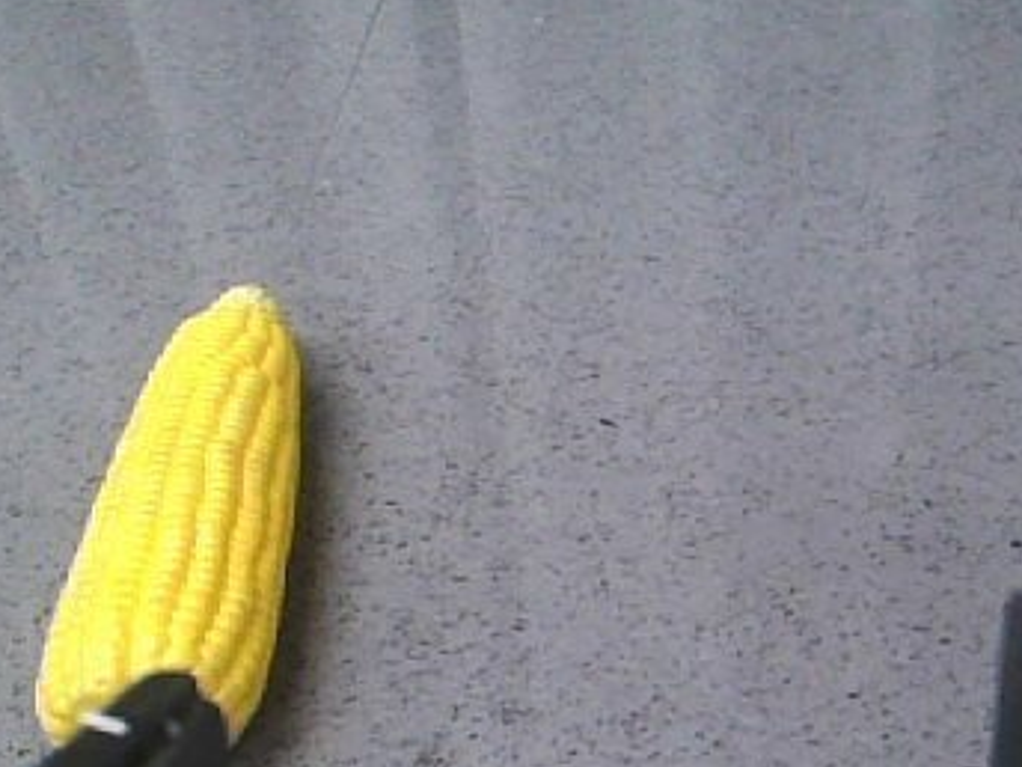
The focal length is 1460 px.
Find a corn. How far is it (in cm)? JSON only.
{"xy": [173, 590], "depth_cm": 33.8}
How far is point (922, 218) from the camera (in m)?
0.540
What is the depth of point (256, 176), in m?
0.592
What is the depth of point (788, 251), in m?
0.527
